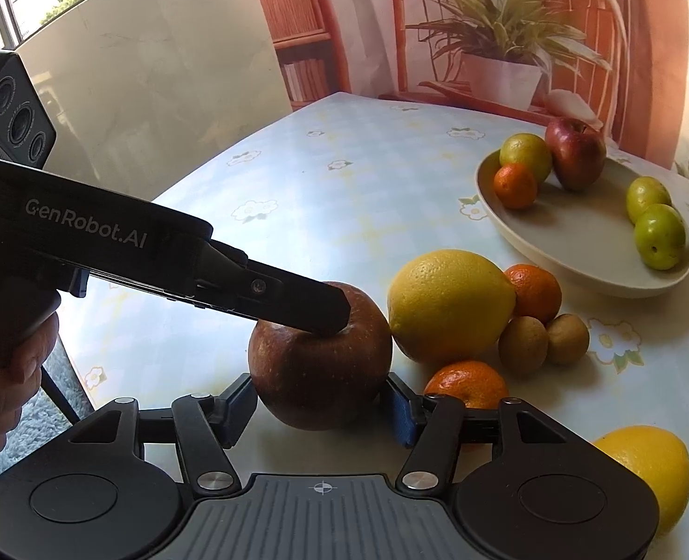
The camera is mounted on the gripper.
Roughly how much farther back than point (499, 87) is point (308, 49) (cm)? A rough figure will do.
16
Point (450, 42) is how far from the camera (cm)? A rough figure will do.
48
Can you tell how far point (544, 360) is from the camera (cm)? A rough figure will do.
16
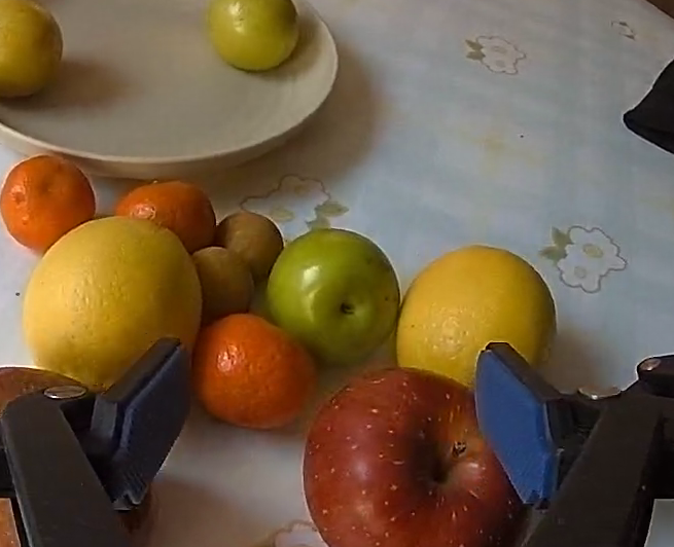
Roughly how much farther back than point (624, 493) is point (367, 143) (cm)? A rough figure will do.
29
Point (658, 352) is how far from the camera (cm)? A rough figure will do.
32
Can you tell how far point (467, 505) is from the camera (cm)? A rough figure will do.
19
